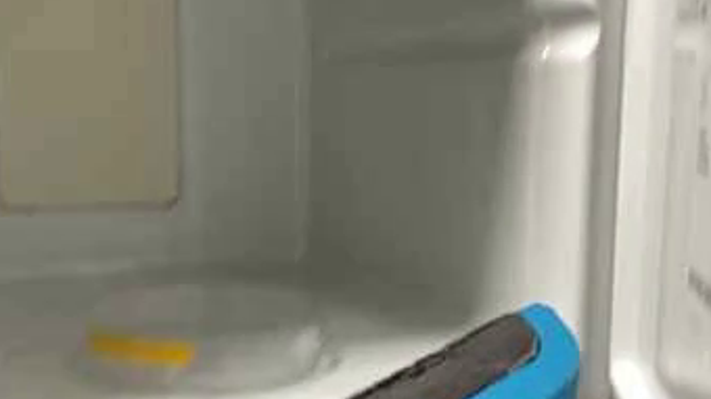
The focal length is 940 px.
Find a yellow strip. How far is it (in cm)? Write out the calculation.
Pixel: (107, 343)
Opposite edges: (87, 343), (193, 355)
Apparent span = √((193 − 87)² + (355 − 343)²) = 107 px
True span ≈ 3.8 cm
Depth = focal length × true span / apparent span = 940 × 3.8 / 107 = 33.4 cm
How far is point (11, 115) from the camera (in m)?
0.492
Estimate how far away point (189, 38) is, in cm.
52.6
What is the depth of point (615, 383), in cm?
35.0
